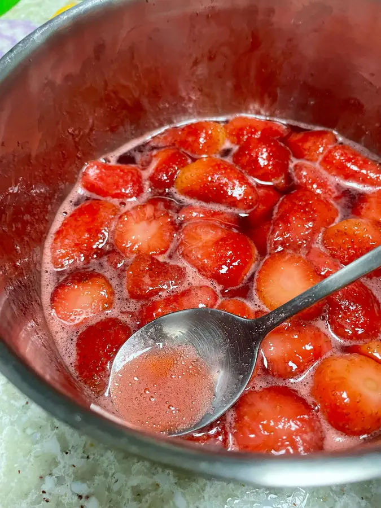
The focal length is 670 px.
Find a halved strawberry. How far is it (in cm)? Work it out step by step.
Location: (276, 422)
Edges: (235, 412), (322, 434)
Size in pixels = sqrt((322 - 235)^2 + (434 - 412)^2) = 90 px
Actual size: about 3.0 cm
Depth = focal length * actual size / size in pixels = 670 * 3.0 / 90 = 22.3 cm
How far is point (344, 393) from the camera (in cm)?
22.5
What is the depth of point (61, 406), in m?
0.184
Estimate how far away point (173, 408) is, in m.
0.225
